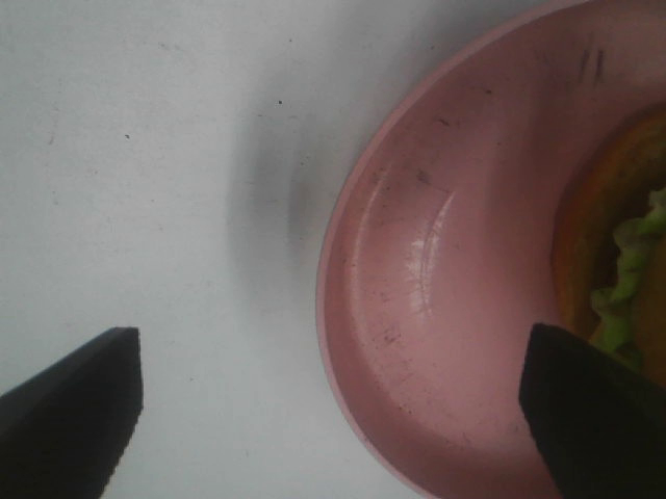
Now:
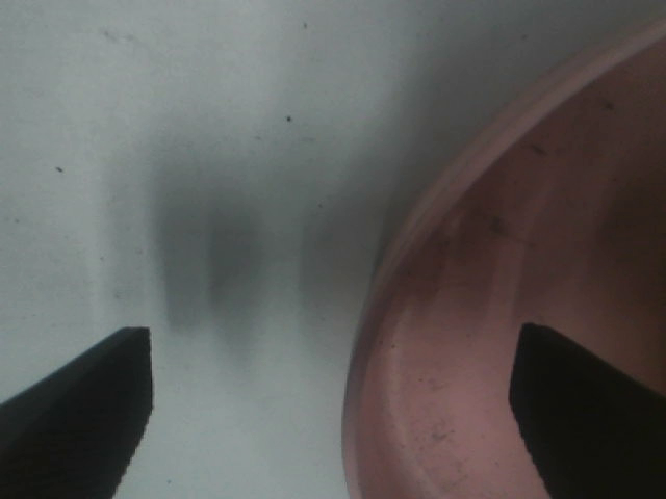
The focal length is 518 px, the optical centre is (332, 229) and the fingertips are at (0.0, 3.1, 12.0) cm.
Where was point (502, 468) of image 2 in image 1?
[438, 369]
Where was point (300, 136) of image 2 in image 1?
[288, 114]
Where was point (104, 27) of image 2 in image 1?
[161, 41]
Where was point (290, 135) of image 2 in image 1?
[282, 114]
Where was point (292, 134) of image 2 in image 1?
[283, 113]
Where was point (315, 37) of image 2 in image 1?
[298, 48]
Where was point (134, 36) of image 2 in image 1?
[180, 47]
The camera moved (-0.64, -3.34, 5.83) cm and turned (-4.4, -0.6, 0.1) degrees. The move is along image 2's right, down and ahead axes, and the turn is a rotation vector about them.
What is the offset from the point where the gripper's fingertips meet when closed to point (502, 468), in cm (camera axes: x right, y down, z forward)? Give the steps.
In image 1: (438, 369)
Lens distortion: small
Corrected for the turn = (438, 369) rotated by (4.4, 0.6, -0.1) degrees = (442, 327)
Disparity in y = 327 - 468 = -141 px
Pixels from centre = 327 - 229 = 98 px
Depth = (focal length × move down - pixels from centre × move ahead) / disparity = (518 × (-3.34) - 98 × 5.83) / (-141) = (-1730.12 - 571.34) / (-141) = -2301.46 / (-141) = 16.3 cm
Right of the camera = (x - centre x) × depth / focal length = (502 - 332) × 16.3 / 518 = 5.3 cm
Down from the camera = (y - centre y) × depth / focal length = (468 - 229) × 16.3 / 518 = 7.5 cm
From the fingertips = (right, down, depth) - fingertips = (5.3, 7.5, 16.3) - (0.0, 3.1, 12.0) = (5.3, 4.4, 4.3) cm
Is that point where the fingertips would close? no
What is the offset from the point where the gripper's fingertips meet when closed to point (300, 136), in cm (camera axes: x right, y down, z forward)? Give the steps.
In image 1: (288, 114)
Lens distortion: small
Corrected for the turn = (288, 114) rotated by (4.4, 0.6, -0.1) degrees = (292, 72)
Disparity in y = 72 - 136 = -64 px
Pixels from centre = 72 - 229 = -157 px
Depth = (focal length × move down - pixels from centre × move ahead) / disparity = (518 × (-3.34) - (-157) × 5.83) / (-64) = (-1730.12 - (-915.31)) / (-64) = -814.81 / (-64) = 12.7 cm
Right of the camera = (x - centre x) × depth / focal length = (300 - 332) × 12.7 / 518 = -0.8 cm
Down from the camera = (y - centre y) × depth / focal length = (136 - 229) × 12.7 / 518 = -2.3 cm
From the fingertips = (right, down, depth) - fingertips = (-0.8, -2.3, 12.7) - (0.0, 3.1, 12.0) = (-0.8, -5.4, 0.7) cm
Is that point where the fingertips would close? no
